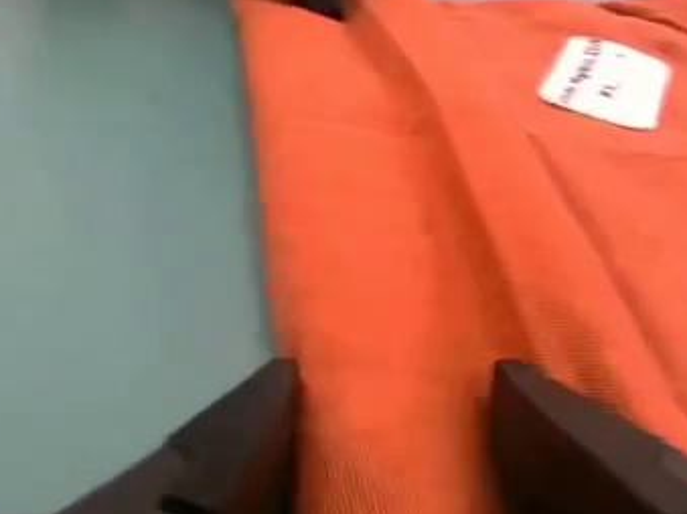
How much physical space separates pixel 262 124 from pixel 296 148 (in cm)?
1.2

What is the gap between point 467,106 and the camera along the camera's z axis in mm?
176

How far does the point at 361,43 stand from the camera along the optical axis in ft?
0.664

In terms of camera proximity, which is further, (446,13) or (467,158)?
(446,13)

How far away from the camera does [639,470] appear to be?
0.220 feet

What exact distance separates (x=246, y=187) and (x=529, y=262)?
0.068 m

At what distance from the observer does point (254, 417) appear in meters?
0.081

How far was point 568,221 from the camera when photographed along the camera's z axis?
0.152 meters

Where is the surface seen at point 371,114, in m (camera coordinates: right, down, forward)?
(0.007, -0.038, 0.178)

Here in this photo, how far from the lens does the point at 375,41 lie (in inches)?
7.89

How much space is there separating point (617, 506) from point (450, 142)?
0.114 metres

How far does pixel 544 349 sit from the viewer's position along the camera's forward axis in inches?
4.97

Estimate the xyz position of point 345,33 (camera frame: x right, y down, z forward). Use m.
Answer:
(0.000, -0.069, 0.206)

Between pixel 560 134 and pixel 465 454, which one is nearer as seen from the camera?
pixel 465 454

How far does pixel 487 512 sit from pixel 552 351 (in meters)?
0.036

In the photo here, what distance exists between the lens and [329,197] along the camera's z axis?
0.499ft

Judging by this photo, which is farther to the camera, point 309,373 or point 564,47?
point 564,47

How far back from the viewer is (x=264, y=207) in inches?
5.96

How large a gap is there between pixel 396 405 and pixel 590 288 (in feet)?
0.165

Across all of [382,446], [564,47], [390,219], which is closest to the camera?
[382,446]

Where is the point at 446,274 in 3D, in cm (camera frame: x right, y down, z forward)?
(2.2, 0.4, 14.2)

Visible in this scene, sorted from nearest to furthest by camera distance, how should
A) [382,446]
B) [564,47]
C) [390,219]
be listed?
[382,446] < [390,219] < [564,47]

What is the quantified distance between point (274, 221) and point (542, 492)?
0.277 feet
